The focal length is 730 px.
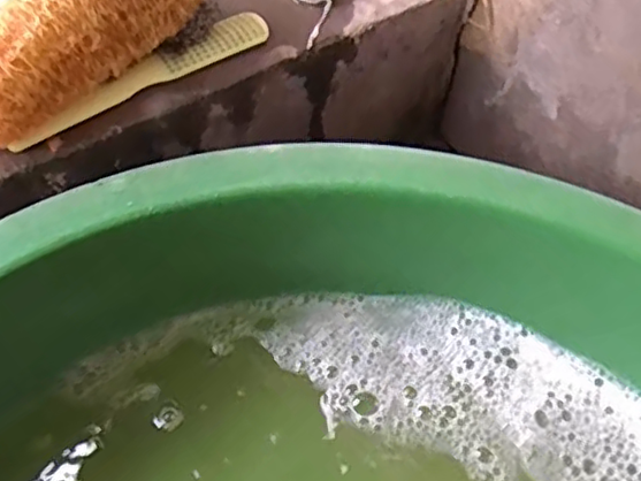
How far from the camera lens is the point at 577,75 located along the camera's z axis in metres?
0.579

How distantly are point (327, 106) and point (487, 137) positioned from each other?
17.7 cm

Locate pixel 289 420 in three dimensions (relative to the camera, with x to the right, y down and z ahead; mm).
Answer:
(-22, 123, 507)

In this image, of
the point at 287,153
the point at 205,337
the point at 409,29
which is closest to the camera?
the point at 287,153

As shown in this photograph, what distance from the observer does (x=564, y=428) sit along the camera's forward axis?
51.2 centimetres

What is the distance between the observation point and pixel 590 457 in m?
0.506

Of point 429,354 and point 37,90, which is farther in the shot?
point 429,354

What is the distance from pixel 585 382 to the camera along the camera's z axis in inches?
20.92

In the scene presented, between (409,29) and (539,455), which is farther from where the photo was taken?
(409,29)

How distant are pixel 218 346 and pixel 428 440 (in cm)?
15.9

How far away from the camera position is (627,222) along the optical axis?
0.483 meters

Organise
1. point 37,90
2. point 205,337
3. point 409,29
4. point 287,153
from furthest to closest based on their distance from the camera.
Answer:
point 409,29 → point 205,337 → point 287,153 → point 37,90

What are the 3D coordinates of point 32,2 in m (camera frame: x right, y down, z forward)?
(-0.173, -0.143, 0.416)

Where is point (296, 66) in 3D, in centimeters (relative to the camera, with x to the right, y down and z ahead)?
(-1.9, -13.4, 54.9)

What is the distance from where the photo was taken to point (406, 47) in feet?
2.024

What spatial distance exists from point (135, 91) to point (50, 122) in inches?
2.56

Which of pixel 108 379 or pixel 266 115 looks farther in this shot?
pixel 266 115

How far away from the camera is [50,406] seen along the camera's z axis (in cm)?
50.5

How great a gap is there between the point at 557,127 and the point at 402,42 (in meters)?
0.148

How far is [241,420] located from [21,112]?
25.3 centimetres

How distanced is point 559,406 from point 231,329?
0.232m

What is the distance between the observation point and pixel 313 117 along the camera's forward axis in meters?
0.612

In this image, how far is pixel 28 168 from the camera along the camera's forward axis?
18.47 inches
